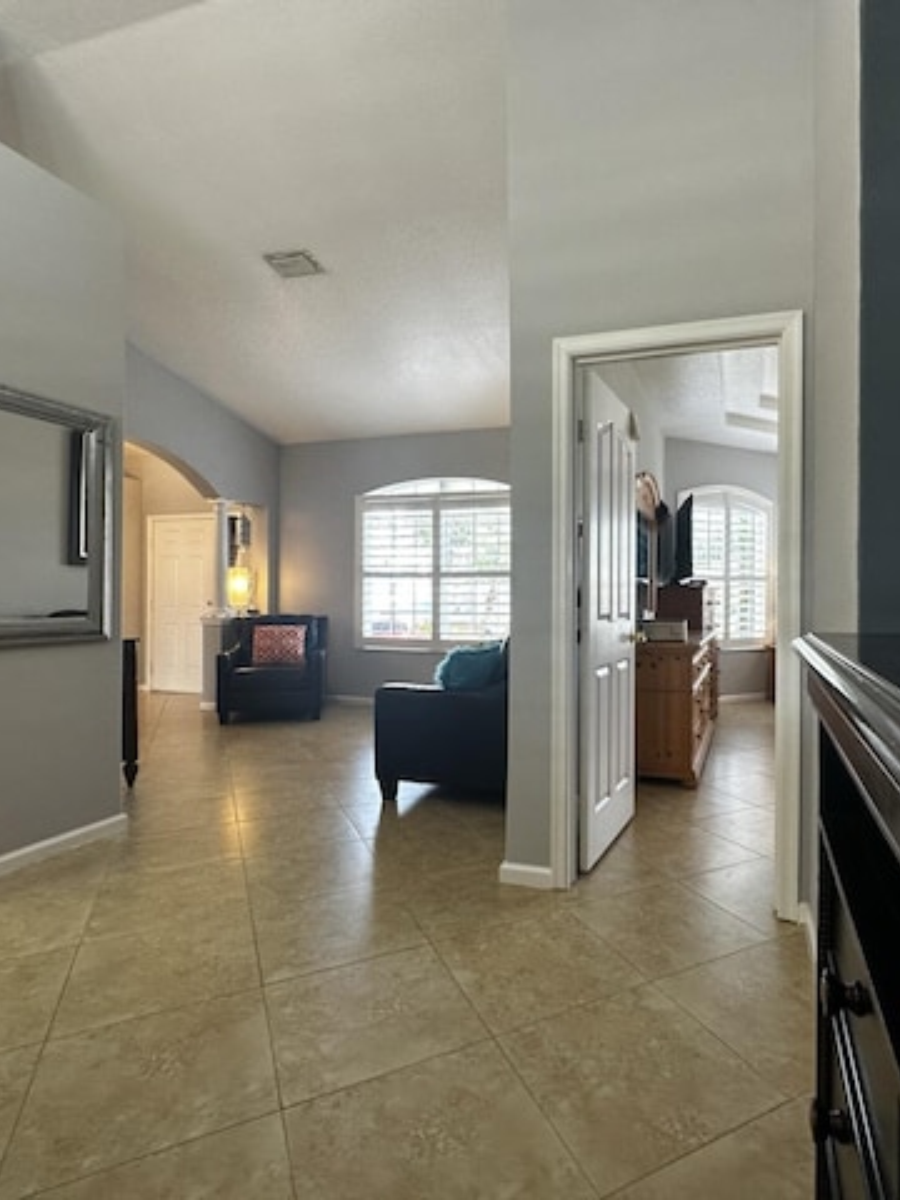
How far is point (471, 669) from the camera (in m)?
4.223
